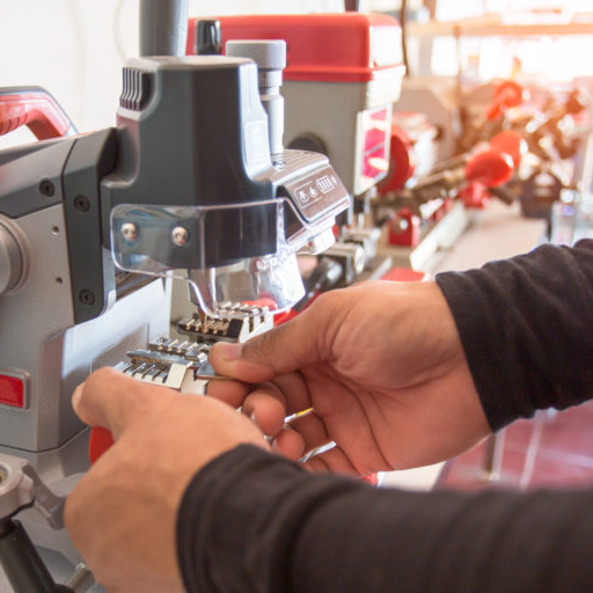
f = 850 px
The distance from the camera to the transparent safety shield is 0.488 metres.
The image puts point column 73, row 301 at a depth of 0.540 metres.
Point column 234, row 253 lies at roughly 0.492 metres from the camera.
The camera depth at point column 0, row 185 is 0.538 metres.
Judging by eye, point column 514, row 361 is 0.574 metres from the camera.
